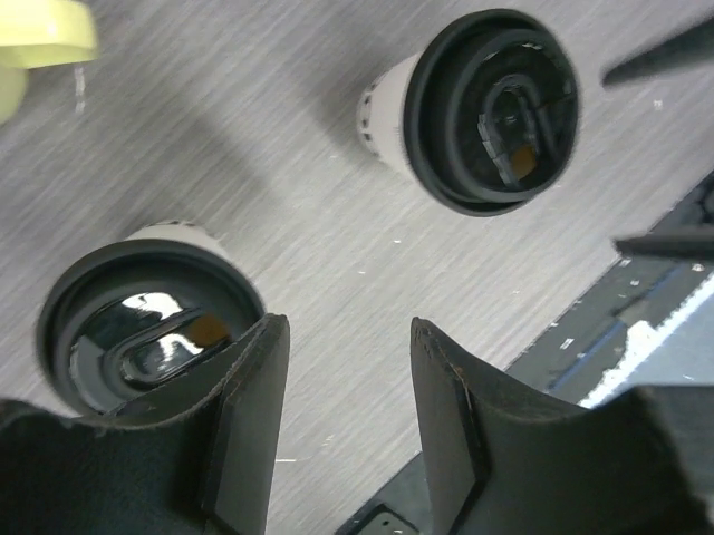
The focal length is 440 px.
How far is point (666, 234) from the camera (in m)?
0.151
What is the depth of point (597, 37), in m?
0.323
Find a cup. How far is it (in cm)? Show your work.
Location: (472, 117)
Edges: (426, 47), (536, 195)
Span in pixels = √((536 − 426)² + (195 − 47)²) = 184 px
True span ≈ 8.1 cm
Distance = focal length × true span / span in pixels = 440 × 8.1 / 184 = 19.4 cm
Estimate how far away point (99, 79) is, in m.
0.236
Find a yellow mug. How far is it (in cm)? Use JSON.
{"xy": [42, 32], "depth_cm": 14.5}
